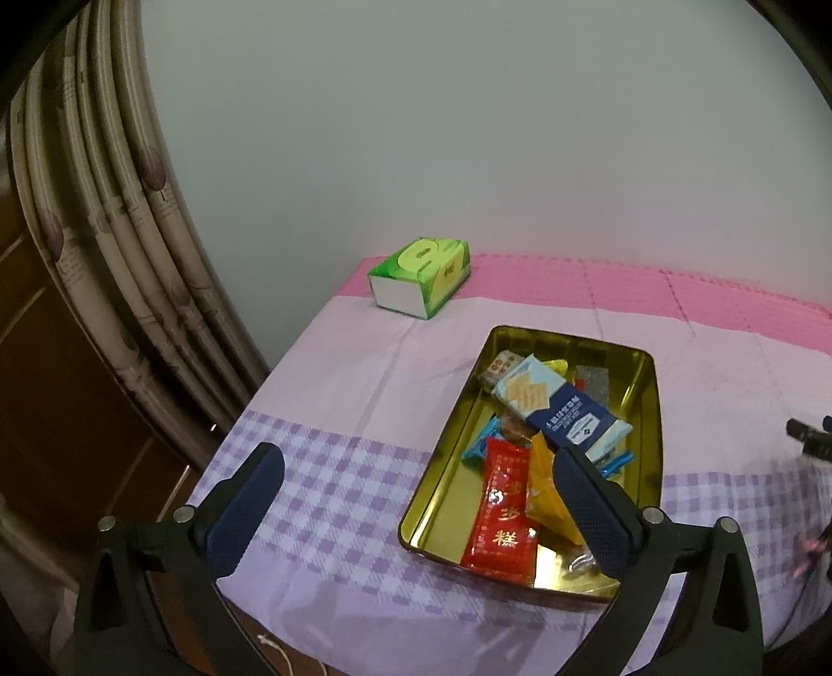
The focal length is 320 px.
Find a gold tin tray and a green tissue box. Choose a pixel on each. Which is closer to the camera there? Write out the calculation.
Gold tin tray: at (648, 432), depth ≈ 22.6 cm
Green tissue box: at (421, 276), depth ≈ 40.7 cm
Depths: 22.6 < 40.7
Closer to the camera: gold tin tray
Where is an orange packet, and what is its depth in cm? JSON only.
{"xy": [546, 494], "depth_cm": 18.2}
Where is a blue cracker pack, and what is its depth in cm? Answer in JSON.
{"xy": [559, 411], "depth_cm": 24.4}
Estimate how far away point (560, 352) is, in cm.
31.1
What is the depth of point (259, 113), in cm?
44.5
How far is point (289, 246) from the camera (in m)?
0.67
